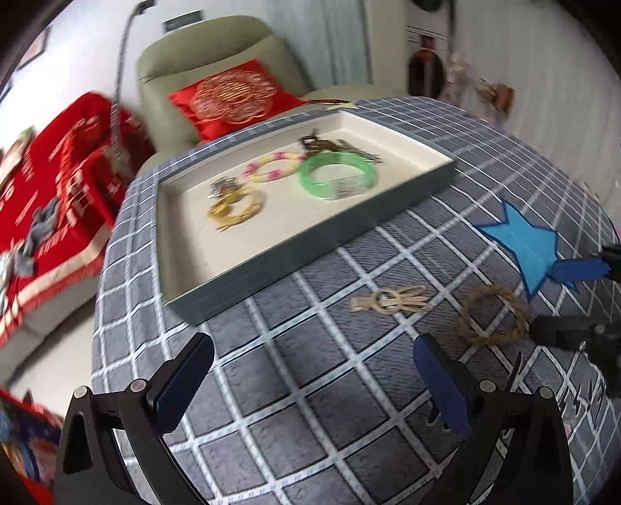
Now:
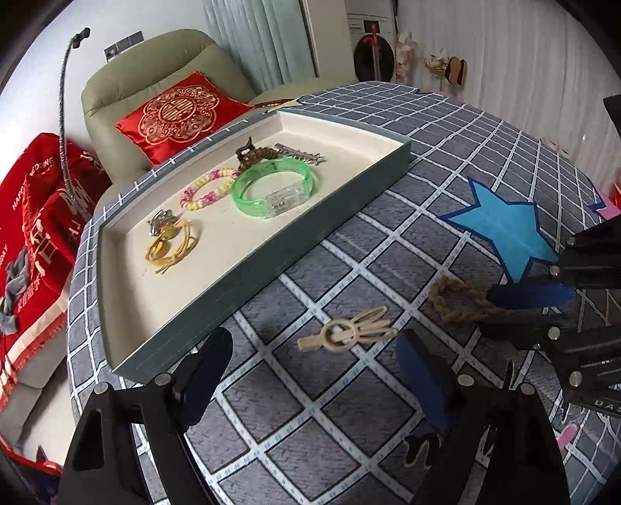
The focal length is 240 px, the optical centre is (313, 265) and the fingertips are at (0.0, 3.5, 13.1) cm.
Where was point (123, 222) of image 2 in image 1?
[182, 182]
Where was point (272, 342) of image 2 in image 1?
[326, 300]
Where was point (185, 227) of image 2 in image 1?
[249, 195]
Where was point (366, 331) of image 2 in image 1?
[408, 302]
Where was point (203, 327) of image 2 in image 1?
[260, 281]
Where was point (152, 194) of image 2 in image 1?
[213, 162]
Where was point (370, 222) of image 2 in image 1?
[416, 218]
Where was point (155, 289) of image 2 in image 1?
[213, 244]
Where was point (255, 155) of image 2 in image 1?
[319, 145]
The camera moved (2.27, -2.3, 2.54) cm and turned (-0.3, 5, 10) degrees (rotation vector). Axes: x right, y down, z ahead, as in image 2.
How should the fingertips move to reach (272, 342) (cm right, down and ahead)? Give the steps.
Same point in image 1: (326, 300)
Lens distortion: too large to triangulate
Estimated depth: about 13.4 cm
Right of the camera: about -2.4 cm
Down from the camera: about 4.5 cm
From the fingertips = (right, down, depth) - fingertips = (-2.4, 4.5, 13.4) - (0.0, 3.5, 13.1) = (-2.4, 1.0, 0.3) cm
Between the fingers? maybe
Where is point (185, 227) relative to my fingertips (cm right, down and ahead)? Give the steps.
Same point in image 1: (249, 195)
Lens distortion: too large to triangulate
Estimated depth: about 19.0 cm
Right of the camera: about -11.4 cm
Down from the camera: about -3.4 cm
From the fingertips = (right, down, depth) - fingertips = (-11.4, -3.4, 19.0) - (0.0, 3.5, 13.1) = (-11.4, -6.9, 5.9) cm
Between the fingers? no
